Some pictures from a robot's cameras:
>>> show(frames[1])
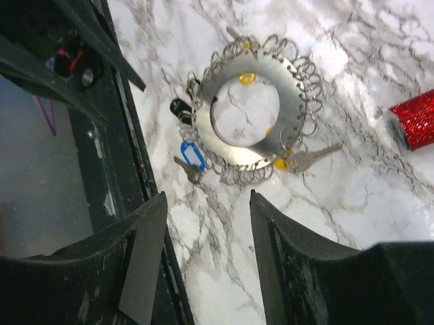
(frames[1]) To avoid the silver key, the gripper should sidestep left.
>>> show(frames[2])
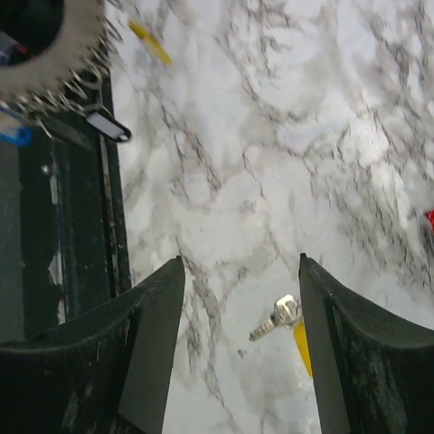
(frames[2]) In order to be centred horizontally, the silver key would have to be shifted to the left.
